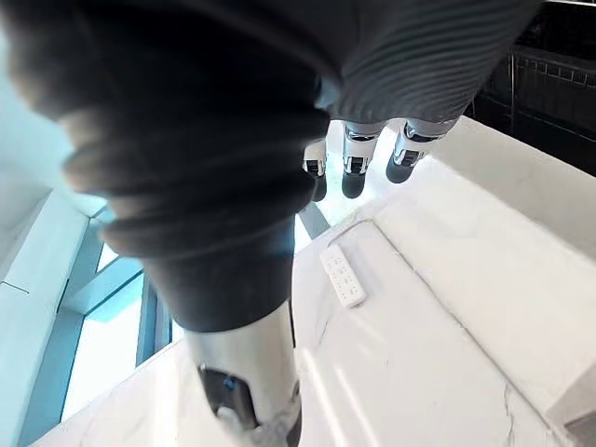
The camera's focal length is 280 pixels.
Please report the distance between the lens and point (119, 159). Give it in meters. roughly 0.048 meters
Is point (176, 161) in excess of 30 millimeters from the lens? yes
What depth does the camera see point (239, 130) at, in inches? roughly 1.8 inches
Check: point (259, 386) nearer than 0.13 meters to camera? yes
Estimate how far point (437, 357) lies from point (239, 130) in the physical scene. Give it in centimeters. roughly 59.7 centimeters
